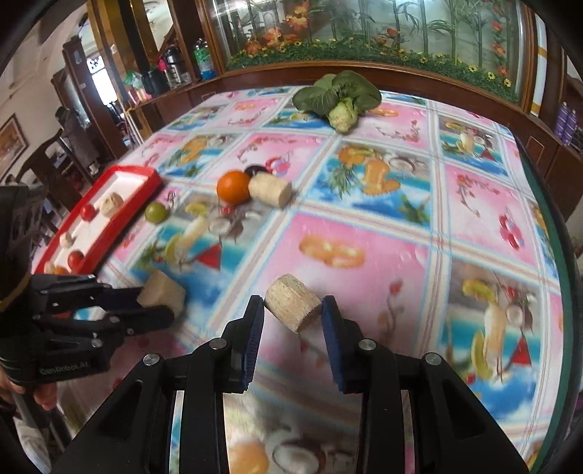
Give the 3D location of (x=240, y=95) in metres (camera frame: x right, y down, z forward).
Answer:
(-0.123, -0.367, 0.461)

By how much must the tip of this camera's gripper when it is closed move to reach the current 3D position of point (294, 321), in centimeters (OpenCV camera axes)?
(0.2, 0.2, -2.2)

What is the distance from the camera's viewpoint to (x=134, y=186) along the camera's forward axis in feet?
0.99

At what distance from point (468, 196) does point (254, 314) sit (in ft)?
0.80

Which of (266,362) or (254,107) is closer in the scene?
(266,362)

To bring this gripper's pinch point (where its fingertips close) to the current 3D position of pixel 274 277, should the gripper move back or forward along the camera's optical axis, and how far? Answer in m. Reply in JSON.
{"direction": "forward", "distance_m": 0.038}

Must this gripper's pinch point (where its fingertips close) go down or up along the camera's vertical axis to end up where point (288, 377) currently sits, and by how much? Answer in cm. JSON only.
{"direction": "down", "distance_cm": 4.7}

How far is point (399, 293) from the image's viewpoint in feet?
0.47

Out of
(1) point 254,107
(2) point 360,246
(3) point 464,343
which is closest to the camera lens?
(3) point 464,343

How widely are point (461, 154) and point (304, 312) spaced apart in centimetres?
31.2

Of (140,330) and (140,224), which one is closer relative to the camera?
(140,330)

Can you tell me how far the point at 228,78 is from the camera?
3.526ft

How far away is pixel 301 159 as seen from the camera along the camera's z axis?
0.26 metres

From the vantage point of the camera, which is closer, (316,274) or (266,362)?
(266,362)

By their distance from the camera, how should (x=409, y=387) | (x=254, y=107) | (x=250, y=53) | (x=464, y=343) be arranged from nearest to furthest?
1. (x=409, y=387)
2. (x=464, y=343)
3. (x=254, y=107)
4. (x=250, y=53)

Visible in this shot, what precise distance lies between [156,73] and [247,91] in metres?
1.37

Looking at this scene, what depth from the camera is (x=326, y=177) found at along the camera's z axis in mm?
227

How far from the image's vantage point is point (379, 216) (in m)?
0.19

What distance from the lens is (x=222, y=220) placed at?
214 mm

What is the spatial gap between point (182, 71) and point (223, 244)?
1795mm

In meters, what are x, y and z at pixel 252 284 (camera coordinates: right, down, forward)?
(-0.028, 0.031, 0.167)

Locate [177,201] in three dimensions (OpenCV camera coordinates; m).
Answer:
(-0.138, -0.052, 0.249)

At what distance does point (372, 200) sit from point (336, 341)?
0.15 m

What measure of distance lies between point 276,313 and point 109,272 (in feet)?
0.73

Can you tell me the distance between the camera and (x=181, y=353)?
0.14 meters

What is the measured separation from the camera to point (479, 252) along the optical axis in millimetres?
145

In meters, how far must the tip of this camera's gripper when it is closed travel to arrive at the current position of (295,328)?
0.02
